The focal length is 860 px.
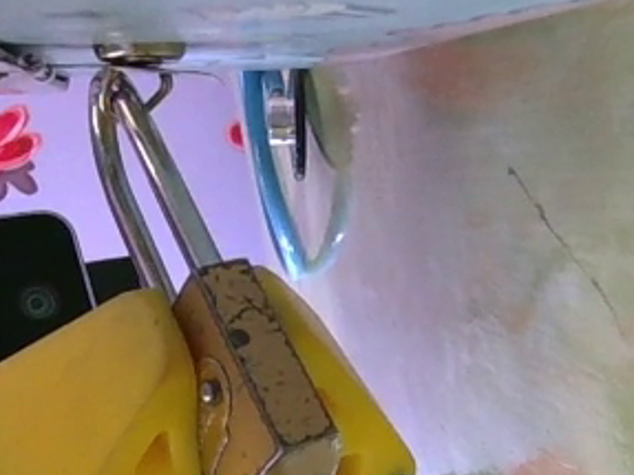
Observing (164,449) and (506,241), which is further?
(506,241)

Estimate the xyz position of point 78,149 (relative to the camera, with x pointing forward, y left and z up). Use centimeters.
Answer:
(73.8, 19.9, 7.2)

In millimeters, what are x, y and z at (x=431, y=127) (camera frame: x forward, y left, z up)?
(193, -26, 24)

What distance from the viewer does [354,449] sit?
0.119m

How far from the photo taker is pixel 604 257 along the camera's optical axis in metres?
0.122

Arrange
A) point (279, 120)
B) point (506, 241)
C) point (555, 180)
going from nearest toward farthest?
point (555, 180) → point (506, 241) → point (279, 120)

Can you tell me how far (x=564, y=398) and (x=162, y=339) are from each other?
76mm

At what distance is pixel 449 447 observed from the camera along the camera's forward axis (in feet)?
0.752

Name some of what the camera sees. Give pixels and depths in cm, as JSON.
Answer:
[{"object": "padlock", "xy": [261, 418], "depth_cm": 9.2}]

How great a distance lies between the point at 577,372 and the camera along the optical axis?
0.451ft

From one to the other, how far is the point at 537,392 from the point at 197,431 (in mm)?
78

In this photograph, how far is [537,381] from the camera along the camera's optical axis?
15.6cm

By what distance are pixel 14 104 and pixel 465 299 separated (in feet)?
2.038

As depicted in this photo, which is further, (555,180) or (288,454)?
(555,180)

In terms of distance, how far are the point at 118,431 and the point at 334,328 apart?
0.301 metres

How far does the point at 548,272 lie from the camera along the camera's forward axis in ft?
0.466

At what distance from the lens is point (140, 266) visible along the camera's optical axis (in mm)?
132

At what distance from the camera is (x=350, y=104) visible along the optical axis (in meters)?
0.273
